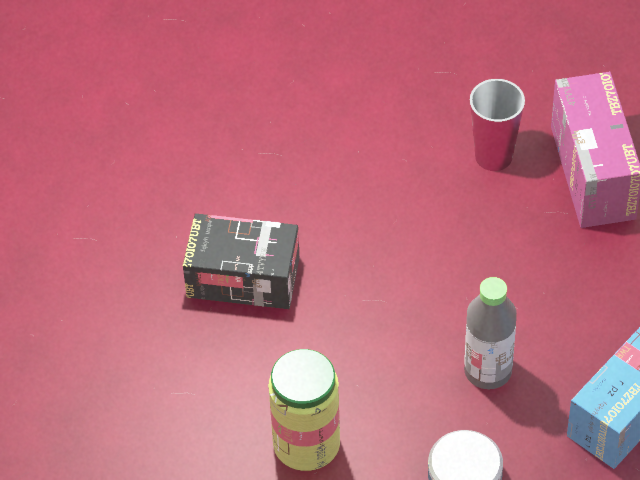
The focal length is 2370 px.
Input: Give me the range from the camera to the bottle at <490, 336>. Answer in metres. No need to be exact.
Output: 2.7m.
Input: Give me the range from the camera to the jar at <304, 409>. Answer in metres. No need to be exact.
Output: 2.6m.
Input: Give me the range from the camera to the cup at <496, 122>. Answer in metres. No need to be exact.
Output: 2.9m.
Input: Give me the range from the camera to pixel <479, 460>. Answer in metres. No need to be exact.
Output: 2.7m.
